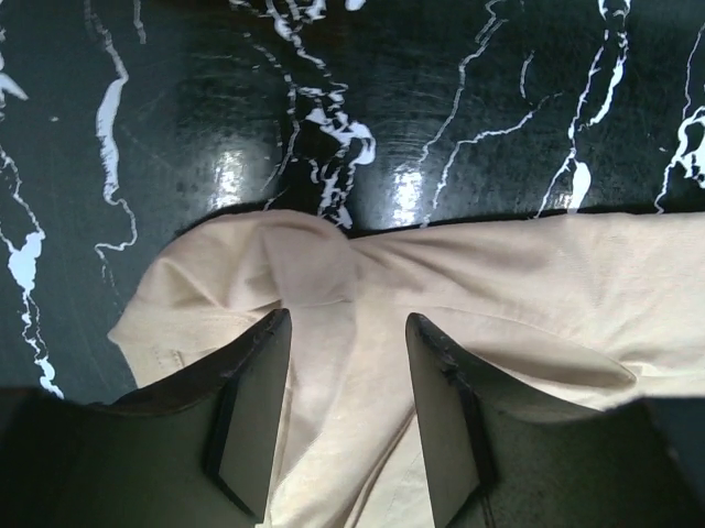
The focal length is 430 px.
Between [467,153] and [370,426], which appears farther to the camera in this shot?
[370,426]

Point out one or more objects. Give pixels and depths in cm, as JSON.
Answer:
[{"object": "tan cloth", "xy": [530, 286], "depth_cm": 19.8}]

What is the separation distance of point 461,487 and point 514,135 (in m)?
0.148

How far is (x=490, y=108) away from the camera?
0.175 metres

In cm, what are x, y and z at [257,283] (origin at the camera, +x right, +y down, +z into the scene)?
(-3.8, 0.6, 16.7)

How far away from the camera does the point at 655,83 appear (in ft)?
0.583

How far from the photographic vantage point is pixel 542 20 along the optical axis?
0.165m

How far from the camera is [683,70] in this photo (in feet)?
0.581

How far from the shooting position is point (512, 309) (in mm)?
201

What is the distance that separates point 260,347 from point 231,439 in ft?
0.095

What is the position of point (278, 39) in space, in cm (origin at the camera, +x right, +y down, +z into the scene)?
(-2.8, -8.6, 15.9)

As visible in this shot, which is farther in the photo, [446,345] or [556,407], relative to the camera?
[446,345]

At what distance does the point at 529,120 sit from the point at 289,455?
18.5 centimetres

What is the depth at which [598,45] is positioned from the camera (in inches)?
6.71

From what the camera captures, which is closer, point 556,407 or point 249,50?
point 556,407

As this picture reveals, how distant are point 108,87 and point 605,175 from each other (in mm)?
208

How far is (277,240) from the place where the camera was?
6.40 inches

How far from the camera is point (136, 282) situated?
7.38 inches
